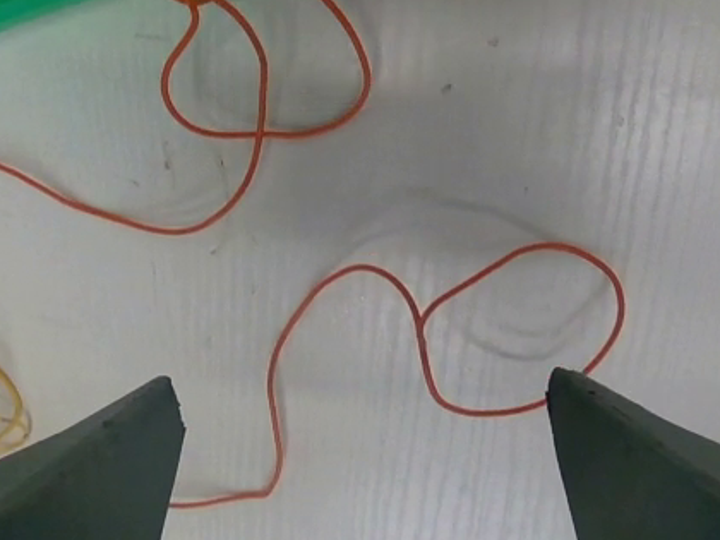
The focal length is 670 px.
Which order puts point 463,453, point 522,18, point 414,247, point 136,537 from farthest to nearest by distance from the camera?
point 463,453
point 414,247
point 522,18
point 136,537

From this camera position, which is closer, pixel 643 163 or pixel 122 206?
pixel 643 163

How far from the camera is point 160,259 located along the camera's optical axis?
0.216 meters

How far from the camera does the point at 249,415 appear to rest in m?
0.230

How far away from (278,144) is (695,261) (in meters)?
0.125

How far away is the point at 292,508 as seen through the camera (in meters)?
0.241

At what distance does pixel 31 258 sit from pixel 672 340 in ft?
0.677

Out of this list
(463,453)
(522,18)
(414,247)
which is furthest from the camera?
(463,453)

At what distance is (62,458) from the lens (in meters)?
0.095

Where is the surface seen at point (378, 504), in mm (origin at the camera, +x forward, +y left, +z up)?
(234, -6, -84)

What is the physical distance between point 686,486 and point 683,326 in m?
0.128

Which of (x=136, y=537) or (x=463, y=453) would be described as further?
(x=463, y=453)

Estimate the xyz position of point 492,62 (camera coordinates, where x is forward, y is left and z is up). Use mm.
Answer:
(182, -36, 56)

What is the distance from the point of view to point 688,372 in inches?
7.92

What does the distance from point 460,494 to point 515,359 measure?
55mm

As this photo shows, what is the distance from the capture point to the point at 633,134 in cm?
18.3

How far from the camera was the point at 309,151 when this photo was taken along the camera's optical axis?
0.649 ft

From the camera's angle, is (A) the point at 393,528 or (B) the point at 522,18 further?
(A) the point at 393,528

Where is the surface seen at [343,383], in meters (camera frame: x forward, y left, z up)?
(0.220, 0.005, -0.038)

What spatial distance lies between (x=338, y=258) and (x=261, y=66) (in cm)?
6.0

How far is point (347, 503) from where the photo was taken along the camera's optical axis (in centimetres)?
23.6

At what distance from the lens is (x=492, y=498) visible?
0.742 ft

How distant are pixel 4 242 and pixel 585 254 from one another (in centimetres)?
18.6
